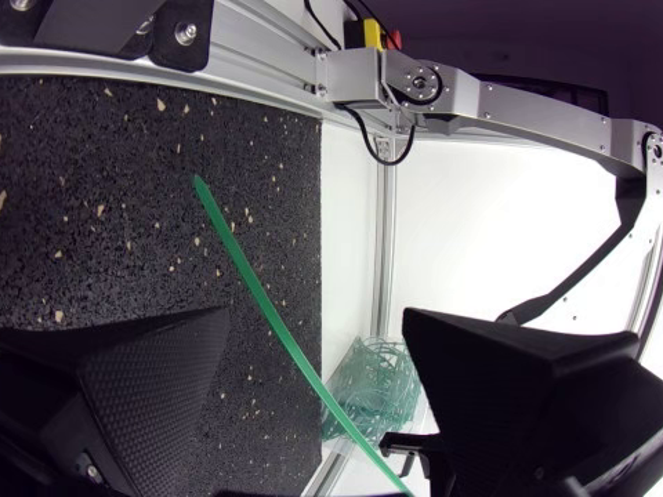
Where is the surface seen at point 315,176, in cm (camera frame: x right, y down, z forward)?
(-1.8, -8.3, 35.5)

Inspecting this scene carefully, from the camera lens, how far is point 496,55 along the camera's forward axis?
2029mm

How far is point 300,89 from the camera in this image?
258 mm

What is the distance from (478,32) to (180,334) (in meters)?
2.768

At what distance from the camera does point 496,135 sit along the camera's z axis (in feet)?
1.894

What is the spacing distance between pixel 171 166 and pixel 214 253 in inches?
2.84

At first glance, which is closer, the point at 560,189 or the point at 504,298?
the point at 560,189

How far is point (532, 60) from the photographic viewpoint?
1.919m

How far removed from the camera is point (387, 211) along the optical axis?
0.710 m

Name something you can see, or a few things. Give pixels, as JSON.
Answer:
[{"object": "tie", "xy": [258, 298]}, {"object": "transparent bin", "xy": [373, 390]}]

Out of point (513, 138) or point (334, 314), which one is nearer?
point (334, 314)

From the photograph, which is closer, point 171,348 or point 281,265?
point 171,348

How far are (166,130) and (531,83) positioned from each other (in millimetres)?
2897

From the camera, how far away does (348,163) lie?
0.498 meters

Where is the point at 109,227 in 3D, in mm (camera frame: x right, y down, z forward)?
(-113, -10, 131)

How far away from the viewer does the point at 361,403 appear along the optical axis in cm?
45.4

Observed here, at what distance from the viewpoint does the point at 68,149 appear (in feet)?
0.332

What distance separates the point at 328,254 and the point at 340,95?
228mm
